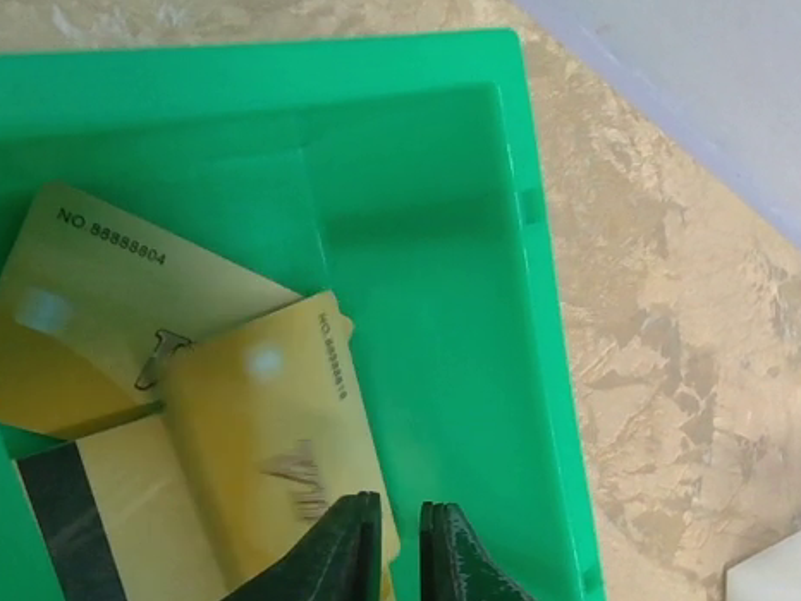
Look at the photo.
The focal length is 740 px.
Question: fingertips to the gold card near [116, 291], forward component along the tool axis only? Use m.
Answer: 0.048 m

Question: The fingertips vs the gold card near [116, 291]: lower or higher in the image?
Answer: Lower

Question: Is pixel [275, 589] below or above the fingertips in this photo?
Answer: Below

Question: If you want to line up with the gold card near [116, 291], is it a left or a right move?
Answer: Left

